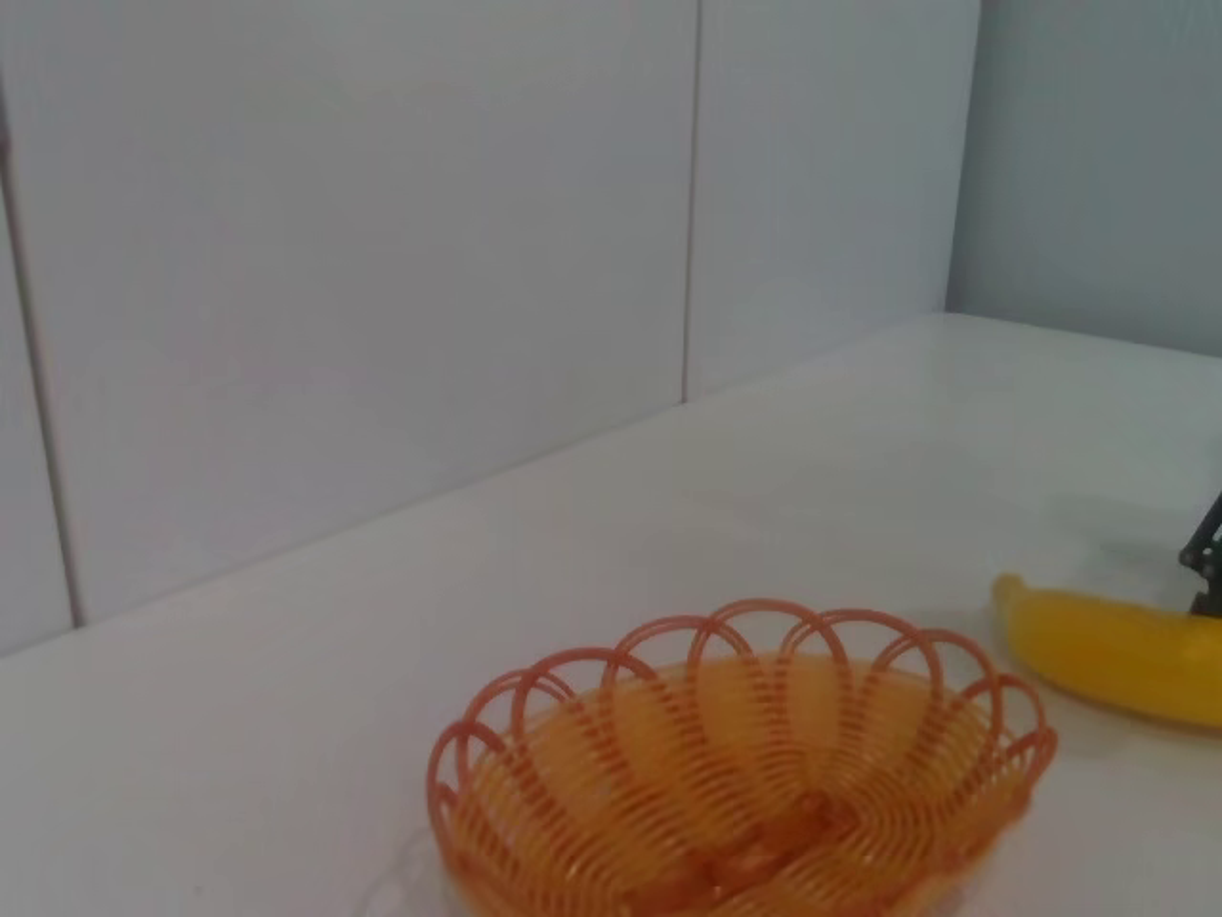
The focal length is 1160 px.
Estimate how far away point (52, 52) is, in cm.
37.7
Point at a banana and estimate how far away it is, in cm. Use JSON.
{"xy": [1117, 648], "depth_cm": 39.5}
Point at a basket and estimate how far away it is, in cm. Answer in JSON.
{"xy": [745, 786], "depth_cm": 33.1}
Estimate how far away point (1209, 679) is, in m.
0.380
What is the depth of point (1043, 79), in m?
0.880
